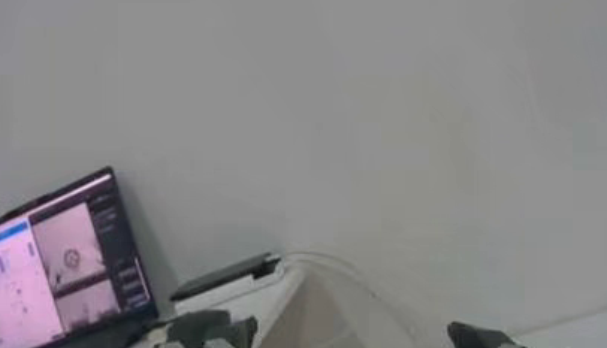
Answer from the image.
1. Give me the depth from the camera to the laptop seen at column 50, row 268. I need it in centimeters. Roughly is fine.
85 centimeters
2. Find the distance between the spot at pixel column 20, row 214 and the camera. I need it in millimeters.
878 millimeters
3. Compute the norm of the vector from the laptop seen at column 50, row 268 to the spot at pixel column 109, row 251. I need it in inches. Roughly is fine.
5 inches
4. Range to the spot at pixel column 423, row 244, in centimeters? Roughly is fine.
70 centimeters
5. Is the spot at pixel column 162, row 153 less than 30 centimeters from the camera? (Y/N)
N
